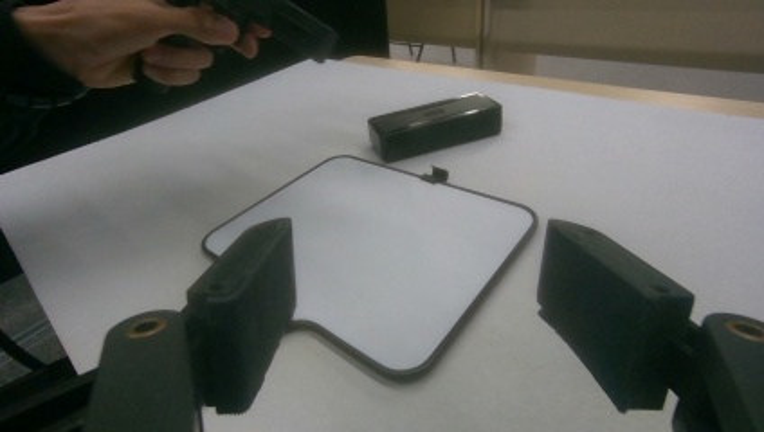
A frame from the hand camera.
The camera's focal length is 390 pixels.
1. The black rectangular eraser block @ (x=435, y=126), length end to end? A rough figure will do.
Approx. 0.13 metres.
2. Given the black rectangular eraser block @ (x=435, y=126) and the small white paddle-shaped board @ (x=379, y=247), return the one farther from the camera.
The black rectangular eraser block.
